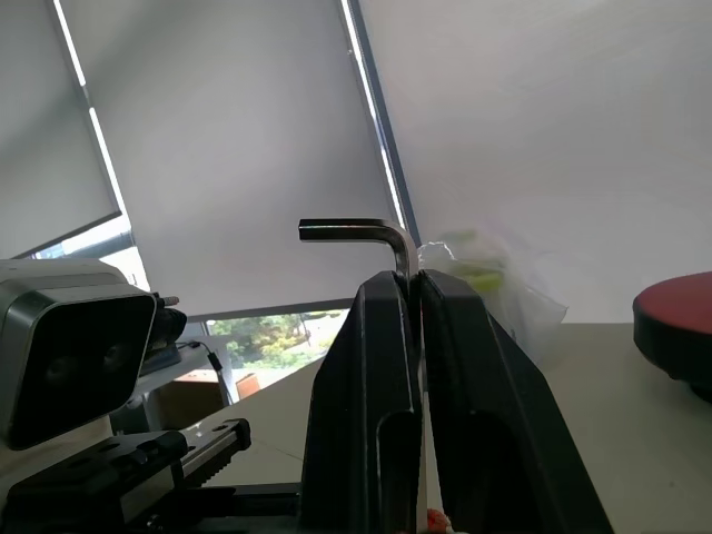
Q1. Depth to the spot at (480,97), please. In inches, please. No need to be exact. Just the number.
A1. 29

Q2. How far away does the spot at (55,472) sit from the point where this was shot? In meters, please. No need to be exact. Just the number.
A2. 0.12

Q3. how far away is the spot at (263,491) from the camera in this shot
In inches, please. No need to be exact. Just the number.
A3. 5

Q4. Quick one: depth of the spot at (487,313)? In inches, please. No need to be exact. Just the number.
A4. 3

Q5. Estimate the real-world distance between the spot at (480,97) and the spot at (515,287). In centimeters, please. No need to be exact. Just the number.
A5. 37

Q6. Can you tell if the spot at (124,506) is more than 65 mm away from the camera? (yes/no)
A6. Yes

